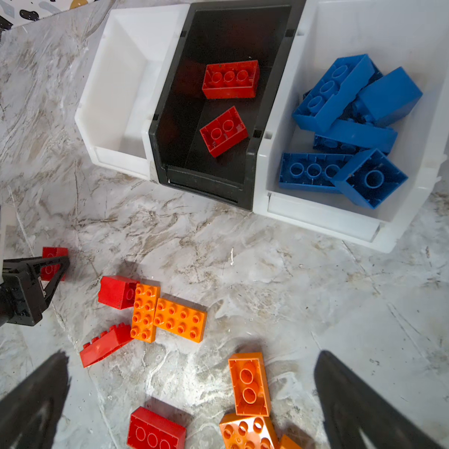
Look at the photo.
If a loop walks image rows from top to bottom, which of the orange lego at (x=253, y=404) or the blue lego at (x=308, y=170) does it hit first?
the blue lego
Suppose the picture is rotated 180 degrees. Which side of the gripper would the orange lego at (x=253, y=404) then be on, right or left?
left
